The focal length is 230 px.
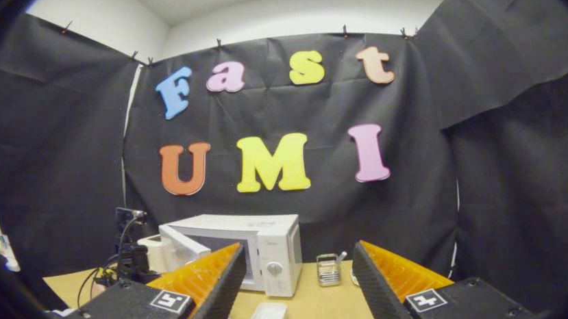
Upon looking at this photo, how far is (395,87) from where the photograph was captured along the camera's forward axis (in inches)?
38.81

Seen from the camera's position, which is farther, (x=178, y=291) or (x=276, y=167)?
(x=276, y=167)

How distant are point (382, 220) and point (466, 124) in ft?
2.108

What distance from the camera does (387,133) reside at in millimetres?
957

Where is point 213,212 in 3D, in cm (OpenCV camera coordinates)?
(-35.3, 29.9, 102.8)

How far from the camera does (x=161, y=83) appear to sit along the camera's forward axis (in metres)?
1.218

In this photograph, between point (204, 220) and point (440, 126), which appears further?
point (440, 126)

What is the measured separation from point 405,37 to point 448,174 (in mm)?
988

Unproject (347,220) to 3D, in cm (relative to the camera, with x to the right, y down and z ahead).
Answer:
(28.8, 31.3, 93.4)

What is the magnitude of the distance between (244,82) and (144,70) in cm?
86.5

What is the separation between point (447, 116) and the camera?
829mm

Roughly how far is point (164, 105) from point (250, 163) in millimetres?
713

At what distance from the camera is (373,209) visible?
3.022 feet

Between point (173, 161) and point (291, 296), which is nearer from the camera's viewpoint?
point (291, 296)

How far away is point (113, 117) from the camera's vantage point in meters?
0.998

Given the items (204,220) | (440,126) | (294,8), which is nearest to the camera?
(204,220)

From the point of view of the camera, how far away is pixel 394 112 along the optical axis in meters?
0.960

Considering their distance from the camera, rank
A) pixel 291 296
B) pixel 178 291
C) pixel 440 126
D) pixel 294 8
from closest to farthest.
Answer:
pixel 178 291, pixel 291 296, pixel 440 126, pixel 294 8

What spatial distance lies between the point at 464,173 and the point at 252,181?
1026 millimetres

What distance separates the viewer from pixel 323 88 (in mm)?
1084

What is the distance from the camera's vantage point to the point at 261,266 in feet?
1.738

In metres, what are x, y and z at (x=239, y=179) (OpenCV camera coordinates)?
(-0.220, 0.113, 1.065)

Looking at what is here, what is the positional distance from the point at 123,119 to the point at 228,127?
691 mm
